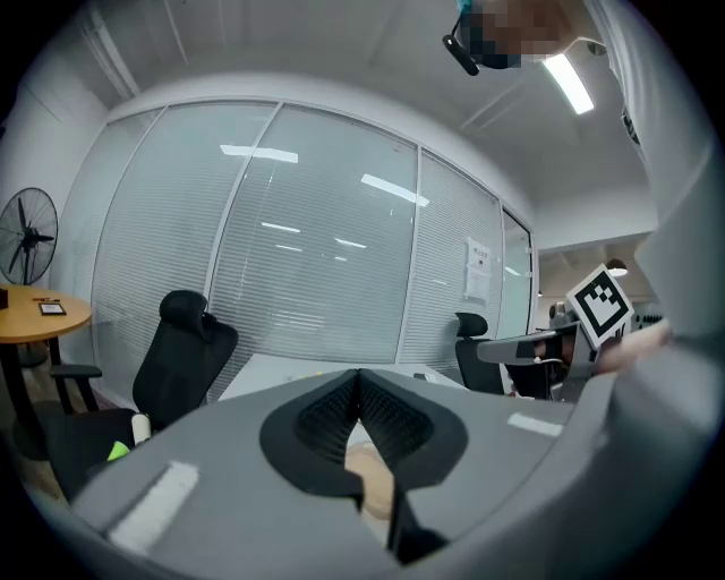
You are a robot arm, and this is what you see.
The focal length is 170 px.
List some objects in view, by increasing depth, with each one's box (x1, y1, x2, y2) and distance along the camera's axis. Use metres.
- black office chair: [455, 313, 504, 395], 0.882 m
- white paper notice: [464, 265, 491, 302], 1.264 m
- white paper notice: [467, 238, 492, 274], 1.282 m

